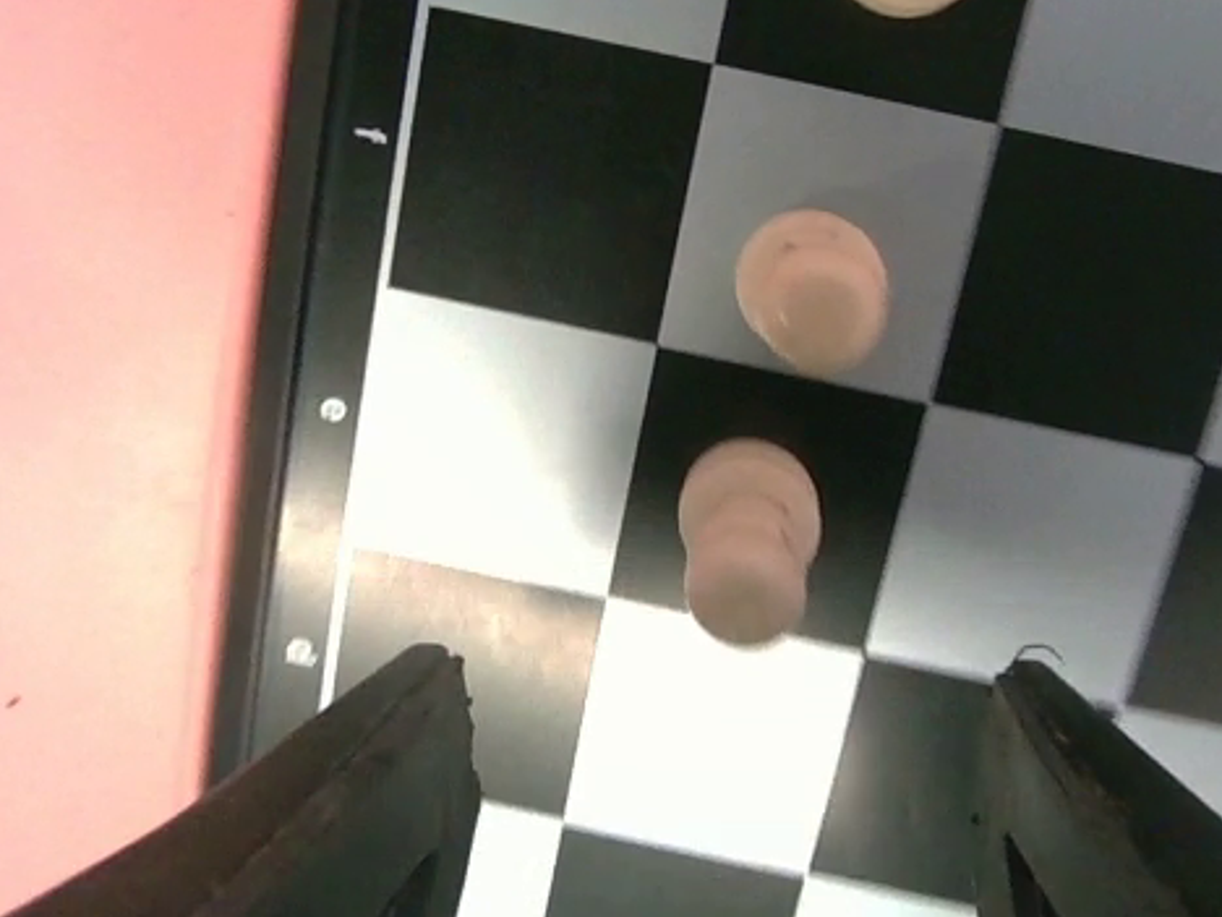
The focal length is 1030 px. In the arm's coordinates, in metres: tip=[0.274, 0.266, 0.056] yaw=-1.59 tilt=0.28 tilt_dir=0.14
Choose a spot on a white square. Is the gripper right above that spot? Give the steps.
White square: pixel (711, 743)
Going straight down, the gripper lands at: (744, 596)
Gap right in the image ~ -0.005 m
Gap up in the image ~ -0.019 m
Image right, in the arm's axes = (cos(yaw), sin(yaw)) = (cos(-1.59), sin(-1.59)) = (-0.019, -1.000)
Image up, in the arm's axes = (-sin(yaw), cos(yaw)) = (1.000, -0.019)
Move = gap right * image right + gap up * image up = -0.005 * (-0.019, -1.000) + (-0.019) * (1.000, -0.019) = (-0.019, 0.005) m
Goal = tip + move = (0.274, 0.266) + (-0.019, 0.005) = (0.255, 0.271) m
Length of the move = sqrt((-0.019)**2 + 0.005**2) = 0.01965 m
Lined up (within 0.02 m)? 0.01965 < 0.02, so yes
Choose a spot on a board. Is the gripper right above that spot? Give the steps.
Board: pixel (1199, 416)
Going straight down, the gripper lands at: (744, 596)
Gap right in the image ~ 0.052 m
Gap up in the image ~ 0.023 m
Image right, in the arm's axes = (cos(yaw), sin(yaw)) = (cos(-1.59), sin(-1.59)) = (-0.019, -1.000)
Image up, in the arm's axes = (-sin(yaw), cos(yaw)) = (1.000, -0.019)
Move = gap right * image right + gap up * image up = 0.052 * (-0.019, -1.000) + 0.023 * (1.000, -0.019) = (0.022, -0.052) m
Goal = tip + move = (0.274, 0.266) + (0.022, -0.052) = (0.296, 0.214) m
Length of the move = sqrt(0.022**2 + (-0.052)**2) = 0.056 m
Lined up (within 0.02 m)? 0.056 >= 0.02, so no
